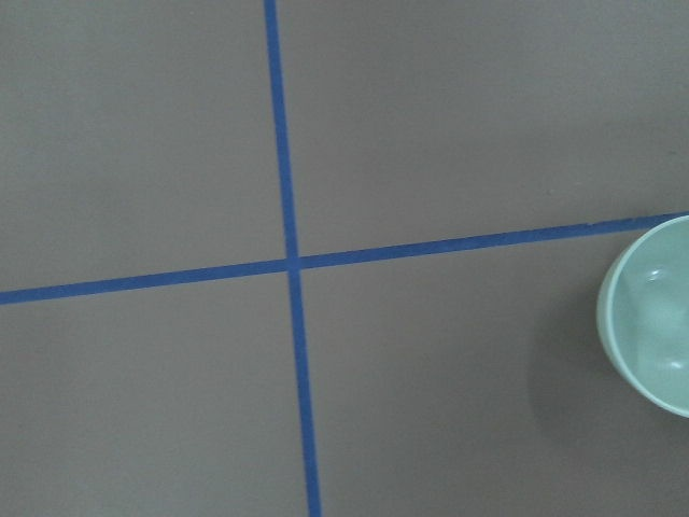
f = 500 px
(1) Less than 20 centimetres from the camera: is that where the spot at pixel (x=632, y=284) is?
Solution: No.
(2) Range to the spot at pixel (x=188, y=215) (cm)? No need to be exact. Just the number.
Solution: 40
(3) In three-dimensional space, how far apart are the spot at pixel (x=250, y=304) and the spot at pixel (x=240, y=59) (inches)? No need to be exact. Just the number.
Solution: 8
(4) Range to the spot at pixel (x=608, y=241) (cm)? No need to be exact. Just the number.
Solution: 39
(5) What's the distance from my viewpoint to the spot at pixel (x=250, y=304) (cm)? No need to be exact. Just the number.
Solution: 40
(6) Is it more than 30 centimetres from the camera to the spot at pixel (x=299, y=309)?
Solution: Yes.
